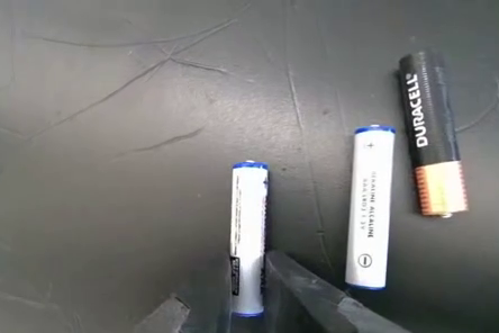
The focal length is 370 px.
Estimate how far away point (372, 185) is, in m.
0.101
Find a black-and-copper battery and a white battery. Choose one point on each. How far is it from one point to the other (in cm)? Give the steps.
Black-and-copper battery: pixel (433, 128), depth ≈ 9.8 cm
White battery: pixel (248, 235), depth ≈ 10.6 cm
Offset in the image plane ≈ 5.7 cm
Depth offset = 10.6 - 9.8 = 0.8 cm
Total distance = √(offset in the image plane² + depth offset²) = √(5.7² + 0.8²) = 5.8 cm
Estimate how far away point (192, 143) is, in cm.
11.8
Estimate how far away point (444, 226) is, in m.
0.103
